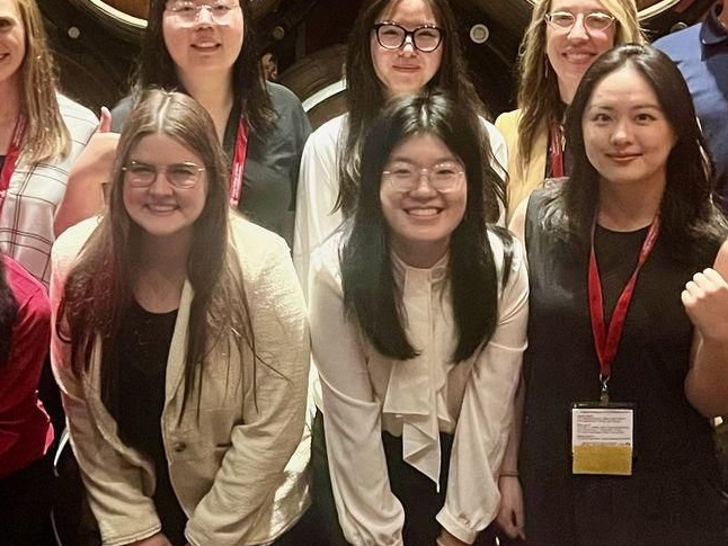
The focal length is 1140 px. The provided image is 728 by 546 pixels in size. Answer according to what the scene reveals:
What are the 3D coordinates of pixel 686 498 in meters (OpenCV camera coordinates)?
(0.57, 0.39, 2.07)

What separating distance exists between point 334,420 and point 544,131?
2.87 feet

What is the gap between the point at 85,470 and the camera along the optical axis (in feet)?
6.65

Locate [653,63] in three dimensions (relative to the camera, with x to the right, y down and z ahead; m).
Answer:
(0.51, -0.37, 2.02)

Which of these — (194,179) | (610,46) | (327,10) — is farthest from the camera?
(327,10)

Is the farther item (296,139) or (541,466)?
(296,139)

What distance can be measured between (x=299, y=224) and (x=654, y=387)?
79 cm

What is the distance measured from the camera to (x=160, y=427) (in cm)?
203

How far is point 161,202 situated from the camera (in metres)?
1.93

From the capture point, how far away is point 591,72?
6.78 feet

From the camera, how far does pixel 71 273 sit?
2.01 m

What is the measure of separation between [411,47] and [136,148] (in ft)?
2.36

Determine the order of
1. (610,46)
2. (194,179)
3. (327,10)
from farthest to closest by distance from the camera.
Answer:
(327,10)
(610,46)
(194,179)

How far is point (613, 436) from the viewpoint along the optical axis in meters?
2.04

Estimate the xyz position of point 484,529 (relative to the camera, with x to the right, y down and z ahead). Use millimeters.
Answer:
(219, 472, 2147)

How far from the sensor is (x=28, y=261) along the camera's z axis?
2284mm

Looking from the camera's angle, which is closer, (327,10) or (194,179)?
(194,179)

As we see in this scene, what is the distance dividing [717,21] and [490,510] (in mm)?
1261

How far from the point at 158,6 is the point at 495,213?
32.5 inches

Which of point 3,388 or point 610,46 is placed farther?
point 610,46

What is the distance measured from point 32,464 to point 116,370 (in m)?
0.29

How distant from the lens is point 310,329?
81.3 inches

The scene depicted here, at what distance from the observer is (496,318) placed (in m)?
2.04
